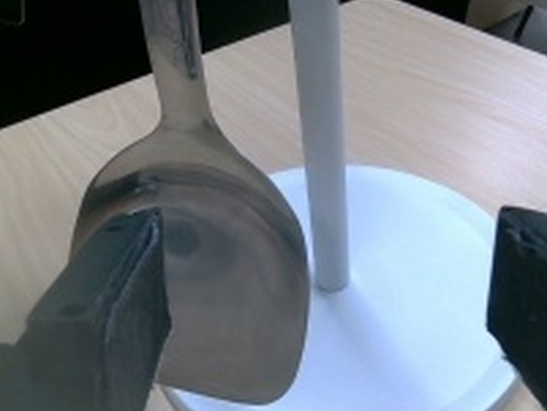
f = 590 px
<question>Tell me which of the point at [425, 385] and the point at [480, 178] sits nearer to the lens.</question>
<answer>The point at [425, 385], by the look of it.</answer>
<question>the pole or the point at [88, 172] nearer to camera</question>
<answer>It's the pole.</answer>
<question>Please tell me the depth of the point at [9, 216] as seen from the camera.</question>
<answer>About 16.6 inches from the camera.</answer>
